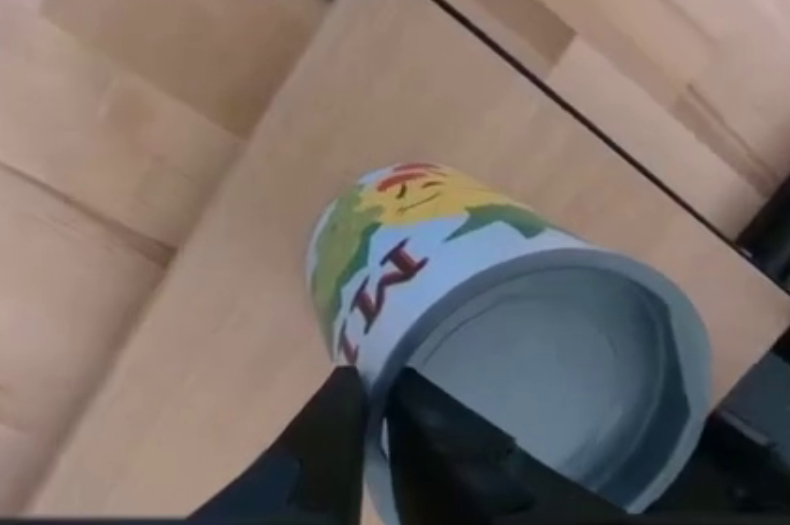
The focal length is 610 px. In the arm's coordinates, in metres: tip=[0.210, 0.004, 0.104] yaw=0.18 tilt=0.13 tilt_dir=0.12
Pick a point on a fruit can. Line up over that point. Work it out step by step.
Fruit can: pixel (515, 366)
Spot straight below the gripper: (312, 220)
Offset right in the picture ≈ 0.027 m
Offset up in the picture ≈ 0.000 m
Picture right, in the arm's axes = (cos(yaw), sin(yaw)) = (cos(0.18), sin(0.18)) = (0.984, 0.179)
Picture up, in the arm's axes = (-sin(yaw), cos(yaw)) = (-0.179, 0.984)
Move = offset right · picture right + offset up · picture up = 0.027 · (0.984, 0.179) + 0.000 · (-0.179, 0.984) = (0.027, 0.005) m
Goal = tip + move = (0.210, 0.004) + (0.027, 0.005) = (0.237, 0.009) m
Distance to move = √(0.027² + 0.005²) = 0.027 m
Lined up before the move (within 0.02 m)? 0.027 ≥ 0.02, so no
